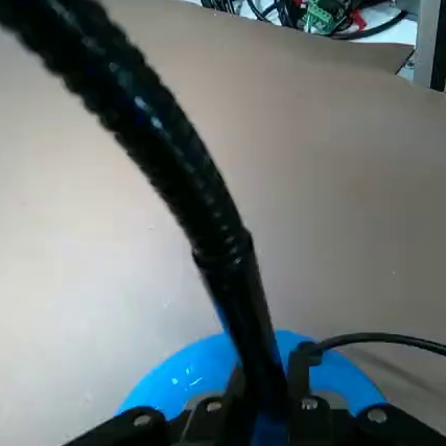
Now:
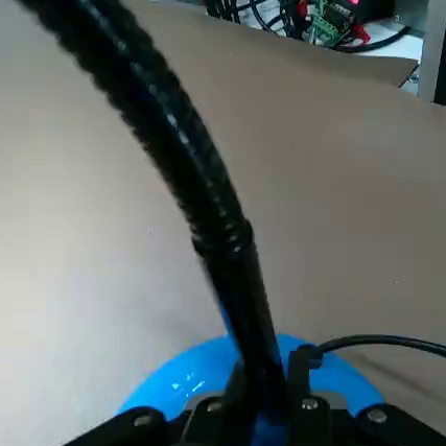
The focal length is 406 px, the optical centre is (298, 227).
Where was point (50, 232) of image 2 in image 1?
[50, 231]
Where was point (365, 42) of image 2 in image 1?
[361, 28]
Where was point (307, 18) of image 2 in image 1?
[302, 5]
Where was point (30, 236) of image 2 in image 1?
[31, 236]
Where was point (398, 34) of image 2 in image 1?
[395, 19]
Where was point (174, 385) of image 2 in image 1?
[174, 380]
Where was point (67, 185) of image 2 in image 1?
[65, 184]
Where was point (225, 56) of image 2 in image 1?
[219, 48]
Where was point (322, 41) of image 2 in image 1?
[317, 29]
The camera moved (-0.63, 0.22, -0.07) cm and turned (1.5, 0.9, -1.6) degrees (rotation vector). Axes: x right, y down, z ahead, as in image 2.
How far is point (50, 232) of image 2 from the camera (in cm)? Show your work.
Same point in image 1: (50, 231)
Lens distortion: small
With the camera's turn undone = (50, 231) rotated by (-1.5, -0.9, 1.6) degrees = (41, 235)
Parallax in x = 41 - 50 = -9 px, too small to triangulate
Depth ≈ 27.5 cm
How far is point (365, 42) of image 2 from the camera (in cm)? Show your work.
Same point in image 1: (361, 28)
Lens distortion: small
With the camera's turn undone = (361, 28) rotated by (-1.5, -0.9, 1.6) degrees = (359, 43)
Parallax in x = 359 - 365 = -6 px, too small to triangulate
Depth ≈ 38.5 cm
